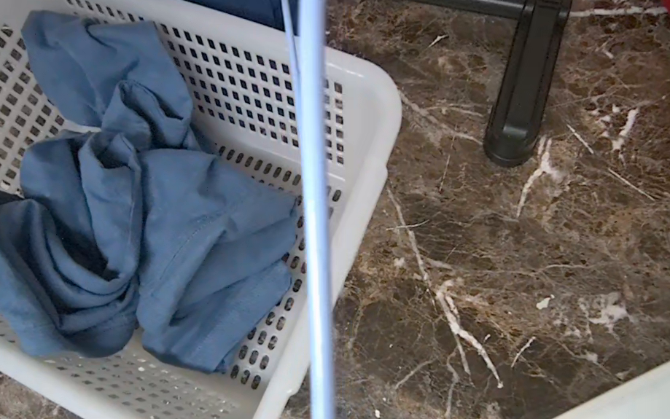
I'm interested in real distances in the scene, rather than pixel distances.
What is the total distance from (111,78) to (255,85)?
10.9 cm

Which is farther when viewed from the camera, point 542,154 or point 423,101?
point 423,101

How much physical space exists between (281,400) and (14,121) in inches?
13.36

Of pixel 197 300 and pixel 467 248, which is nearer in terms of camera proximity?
pixel 197 300

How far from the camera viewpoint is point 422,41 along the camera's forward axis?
470 mm

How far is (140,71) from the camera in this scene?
1.285 ft

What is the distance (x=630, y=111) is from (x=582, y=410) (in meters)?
0.249

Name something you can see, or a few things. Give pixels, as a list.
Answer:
- blue hanger (316, 232)

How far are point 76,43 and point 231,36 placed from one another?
0.118 m

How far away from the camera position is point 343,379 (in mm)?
367

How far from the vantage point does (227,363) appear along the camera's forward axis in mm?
358

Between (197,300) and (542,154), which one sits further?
(542,154)

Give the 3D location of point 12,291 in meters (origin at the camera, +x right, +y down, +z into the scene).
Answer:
(-0.200, 0.048, 0.296)

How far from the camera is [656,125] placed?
1.346 feet

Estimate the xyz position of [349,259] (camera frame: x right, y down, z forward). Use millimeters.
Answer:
(8, 29, 290)

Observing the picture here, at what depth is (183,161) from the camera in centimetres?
35.7

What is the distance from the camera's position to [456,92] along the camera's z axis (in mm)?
446

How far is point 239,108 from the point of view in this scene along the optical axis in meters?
0.427
